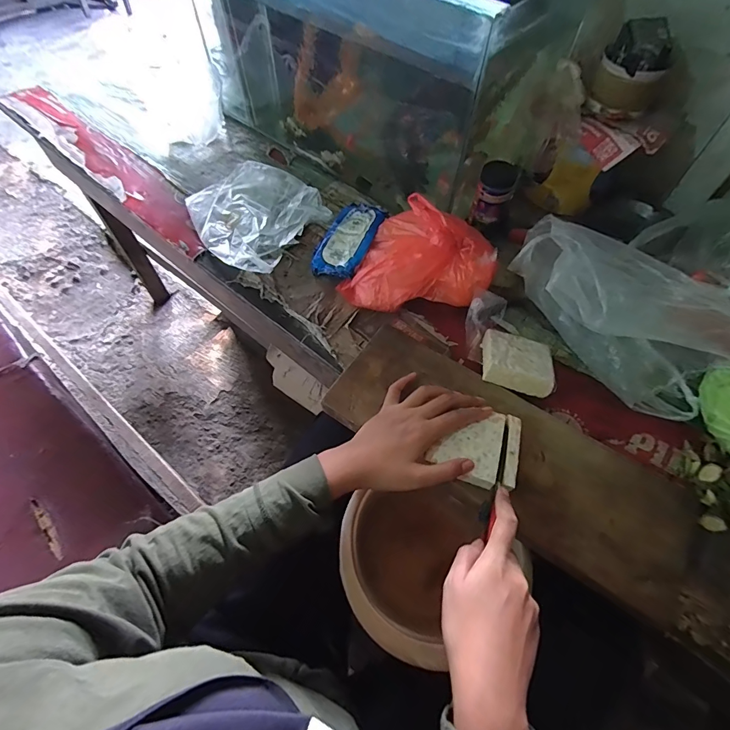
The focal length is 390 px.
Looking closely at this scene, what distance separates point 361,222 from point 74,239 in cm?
157.5

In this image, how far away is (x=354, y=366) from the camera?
1.703 ft

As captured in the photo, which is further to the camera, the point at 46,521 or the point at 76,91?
the point at 76,91

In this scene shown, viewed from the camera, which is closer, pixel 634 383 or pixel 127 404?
pixel 634 383

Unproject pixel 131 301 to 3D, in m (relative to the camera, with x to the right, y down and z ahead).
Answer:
(-0.881, -0.241, 1.487)

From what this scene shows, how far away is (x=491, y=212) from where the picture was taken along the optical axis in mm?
633

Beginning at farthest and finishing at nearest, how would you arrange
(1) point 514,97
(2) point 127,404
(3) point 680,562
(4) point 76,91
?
(2) point 127,404 > (4) point 76,91 > (1) point 514,97 > (3) point 680,562

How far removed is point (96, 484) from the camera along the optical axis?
2.353 feet

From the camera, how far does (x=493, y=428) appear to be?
1.459 ft

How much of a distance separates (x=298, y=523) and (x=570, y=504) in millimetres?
294

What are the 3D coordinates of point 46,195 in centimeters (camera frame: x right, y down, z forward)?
(-138.9, -73.9, 172.2)

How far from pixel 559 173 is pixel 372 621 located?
2.378 feet

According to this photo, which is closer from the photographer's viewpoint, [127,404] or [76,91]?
[76,91]

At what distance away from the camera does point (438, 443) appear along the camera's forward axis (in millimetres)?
435

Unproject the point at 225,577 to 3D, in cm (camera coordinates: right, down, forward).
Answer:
(-13.3, 20.3, 37.7)

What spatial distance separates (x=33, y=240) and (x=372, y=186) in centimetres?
162.9

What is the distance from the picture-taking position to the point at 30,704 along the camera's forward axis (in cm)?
18.7

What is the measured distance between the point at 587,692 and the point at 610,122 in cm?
108.0

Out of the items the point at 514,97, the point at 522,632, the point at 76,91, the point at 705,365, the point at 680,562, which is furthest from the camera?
the point at 76,91

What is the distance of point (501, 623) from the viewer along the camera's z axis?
0.308 meters

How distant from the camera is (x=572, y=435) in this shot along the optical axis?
47.3cm

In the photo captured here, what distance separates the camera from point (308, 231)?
0.678m

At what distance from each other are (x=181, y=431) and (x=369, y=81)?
1044mm
